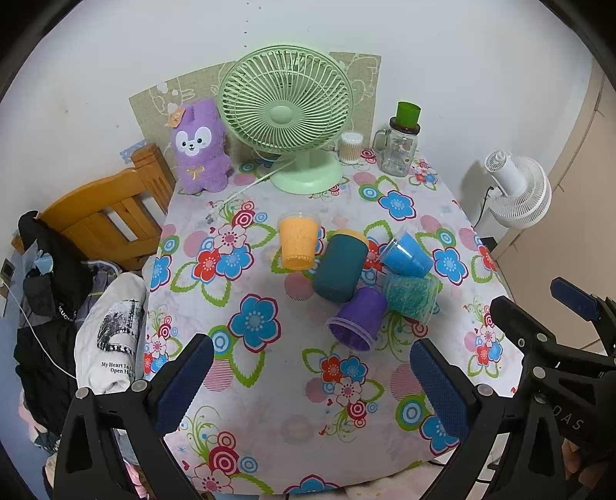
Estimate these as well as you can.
- Which vertical line of a 3x3 composition grid lies farther from the purple plush: left or right?
- Right.
- From the camera's angle, does the blue cup at (407, 255) head right if it's pushed away from the orange cup at (298, 242)?
- Yes.
- Which horizontal direction in the camera image points from the blue cup at (407, 255) toward the purple plush: right or left?
- Left.
